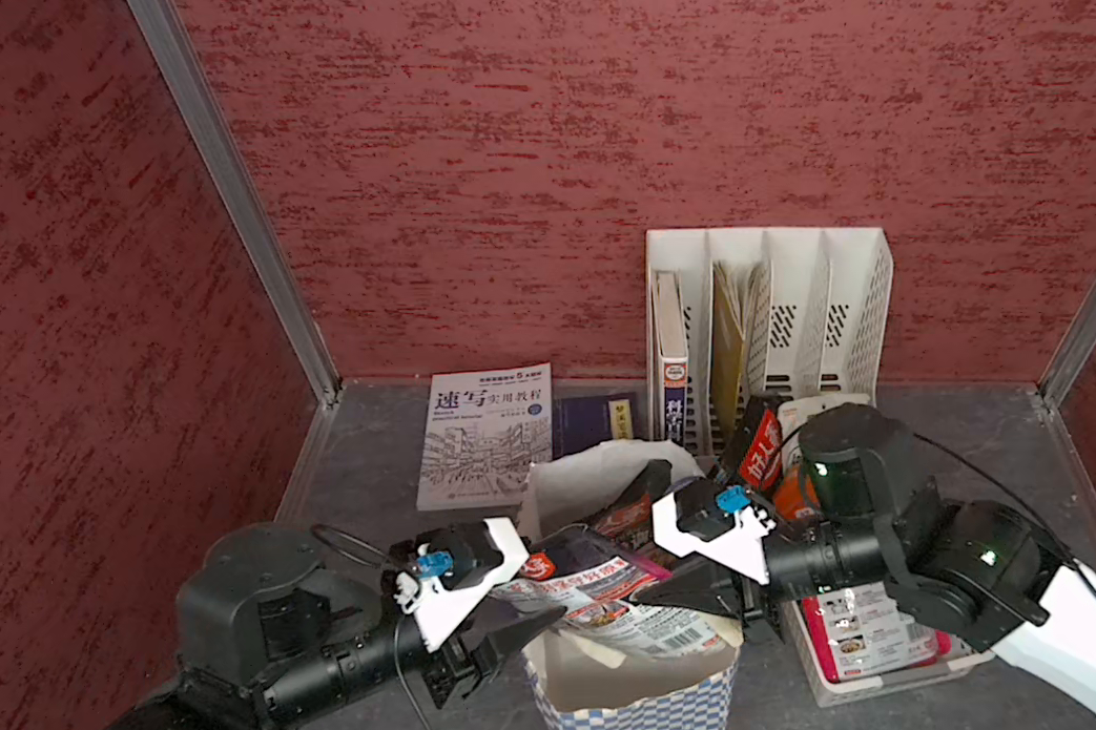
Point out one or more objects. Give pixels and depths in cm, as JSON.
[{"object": "brown folders in organizer", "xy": [739, 321], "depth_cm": 98.6}]
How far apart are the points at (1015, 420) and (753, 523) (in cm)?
85.8
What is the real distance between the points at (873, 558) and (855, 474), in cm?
7.3
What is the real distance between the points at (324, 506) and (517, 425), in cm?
29.7
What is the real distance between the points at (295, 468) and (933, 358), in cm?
102.8
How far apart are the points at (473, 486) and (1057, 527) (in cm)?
83.0
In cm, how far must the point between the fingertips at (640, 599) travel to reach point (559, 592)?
6.4
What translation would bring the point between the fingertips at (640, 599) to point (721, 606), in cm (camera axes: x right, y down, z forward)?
6.0, -0.1, -3.2
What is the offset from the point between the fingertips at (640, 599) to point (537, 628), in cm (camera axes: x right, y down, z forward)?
-6.9, 0.8, -6.3
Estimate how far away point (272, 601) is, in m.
0.389
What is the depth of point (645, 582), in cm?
56.9
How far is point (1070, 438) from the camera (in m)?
1.234
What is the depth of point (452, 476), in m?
1.095
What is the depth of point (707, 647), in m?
0.642
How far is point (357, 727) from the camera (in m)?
0.875
